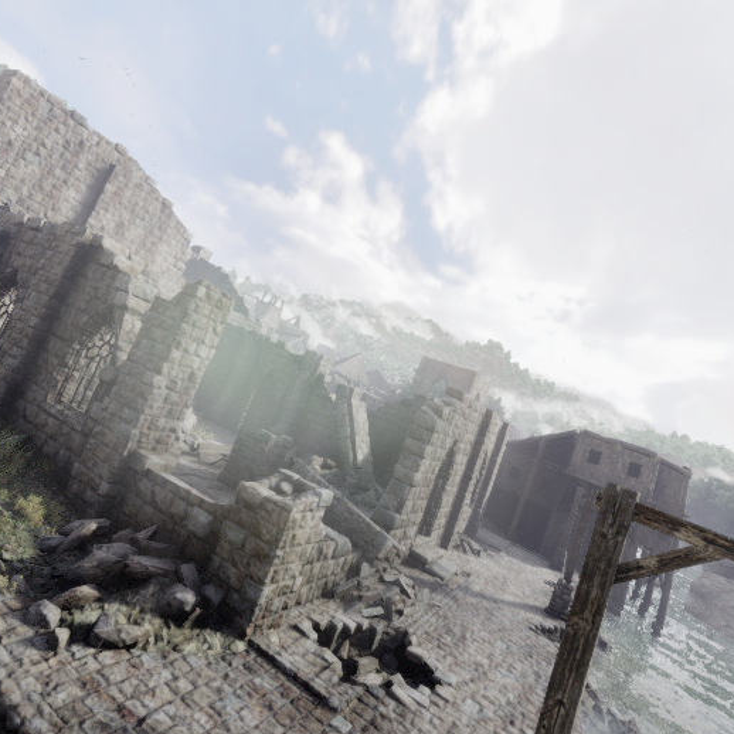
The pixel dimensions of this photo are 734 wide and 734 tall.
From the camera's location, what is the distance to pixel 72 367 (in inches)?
514

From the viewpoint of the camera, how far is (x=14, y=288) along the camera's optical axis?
15510 millimetres

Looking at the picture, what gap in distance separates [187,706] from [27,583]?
3.55 meters

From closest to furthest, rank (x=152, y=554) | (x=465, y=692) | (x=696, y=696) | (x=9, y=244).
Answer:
(x=152, y=554) → (x=465, y=692) → (x=9, y=244) → (x=696, y=696)

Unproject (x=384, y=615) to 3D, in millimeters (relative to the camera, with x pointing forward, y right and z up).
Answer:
(11620, 461, -6137)

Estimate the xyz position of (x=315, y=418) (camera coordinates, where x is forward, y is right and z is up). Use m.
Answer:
(25.64, -2.85, -2.86)

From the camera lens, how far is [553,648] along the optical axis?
14.0 meters

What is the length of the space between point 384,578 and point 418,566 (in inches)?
176

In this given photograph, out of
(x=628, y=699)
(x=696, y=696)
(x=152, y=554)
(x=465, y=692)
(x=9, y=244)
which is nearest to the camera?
(x=152, y=554)

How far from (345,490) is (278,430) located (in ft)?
20.9

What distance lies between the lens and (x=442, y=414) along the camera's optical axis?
15732mm

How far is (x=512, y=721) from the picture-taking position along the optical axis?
921 centimetres

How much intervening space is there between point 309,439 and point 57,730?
20.1 metres

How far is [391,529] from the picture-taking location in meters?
14.4

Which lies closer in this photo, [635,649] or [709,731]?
[709,731]

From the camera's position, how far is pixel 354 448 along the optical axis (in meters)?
23.9

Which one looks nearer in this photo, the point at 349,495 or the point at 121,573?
the point at 121,573

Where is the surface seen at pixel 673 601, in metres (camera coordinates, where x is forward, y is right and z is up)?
(41.54, 27.64, -21.01)

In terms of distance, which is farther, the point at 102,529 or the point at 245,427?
the point at 245,427

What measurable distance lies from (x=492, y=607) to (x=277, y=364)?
17422 millimetres

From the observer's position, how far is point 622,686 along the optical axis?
18.1 meters

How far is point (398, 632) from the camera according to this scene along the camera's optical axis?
36.7 feet

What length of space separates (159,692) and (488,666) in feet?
25.5
